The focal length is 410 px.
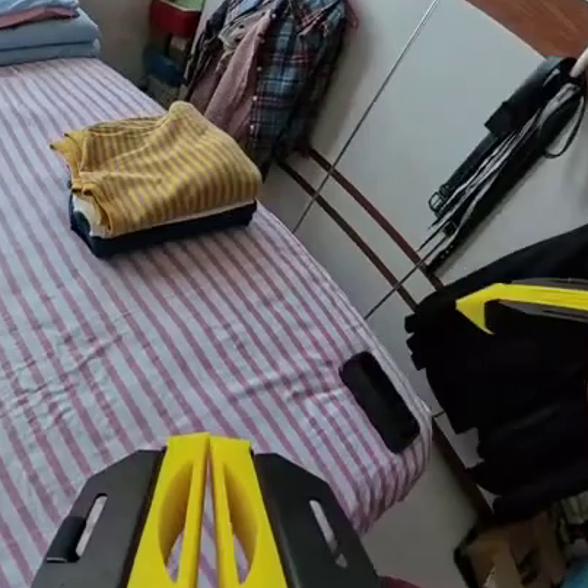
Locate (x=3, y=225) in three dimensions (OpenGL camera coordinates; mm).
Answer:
(-481, 155, -609)

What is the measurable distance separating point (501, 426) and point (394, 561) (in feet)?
1.722

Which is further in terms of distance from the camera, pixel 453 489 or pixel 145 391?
pixel 453 489

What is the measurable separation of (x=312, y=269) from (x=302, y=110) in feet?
2.544

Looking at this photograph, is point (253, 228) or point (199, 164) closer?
point (199, 164)

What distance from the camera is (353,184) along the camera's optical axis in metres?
1.452

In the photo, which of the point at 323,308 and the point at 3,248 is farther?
the point at 323,308

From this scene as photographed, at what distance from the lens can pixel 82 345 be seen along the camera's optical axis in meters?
0.530

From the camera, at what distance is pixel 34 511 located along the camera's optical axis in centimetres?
35.9

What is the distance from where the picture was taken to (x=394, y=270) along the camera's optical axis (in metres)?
1.438

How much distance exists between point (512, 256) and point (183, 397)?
922 mm

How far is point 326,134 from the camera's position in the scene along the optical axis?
1.452m

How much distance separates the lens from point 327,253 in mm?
1602

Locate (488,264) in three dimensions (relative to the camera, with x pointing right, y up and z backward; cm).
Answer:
(56.3, 11.4, -118.5)

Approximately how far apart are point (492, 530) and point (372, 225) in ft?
3.681

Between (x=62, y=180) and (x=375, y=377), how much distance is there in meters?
0.697

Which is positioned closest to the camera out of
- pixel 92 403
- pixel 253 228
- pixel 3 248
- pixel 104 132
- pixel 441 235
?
pixel 92 403

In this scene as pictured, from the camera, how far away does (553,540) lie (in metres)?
1.199

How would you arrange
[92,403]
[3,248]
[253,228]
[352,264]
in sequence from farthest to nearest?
[352,264]
[253,228]
[3,248]
[92,403]

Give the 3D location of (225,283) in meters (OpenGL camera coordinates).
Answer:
(-0.115, 0.020, -0.712)

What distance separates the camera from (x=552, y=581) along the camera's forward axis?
1097mm

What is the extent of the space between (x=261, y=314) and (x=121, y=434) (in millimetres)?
315

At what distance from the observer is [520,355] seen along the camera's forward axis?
40.48 inches
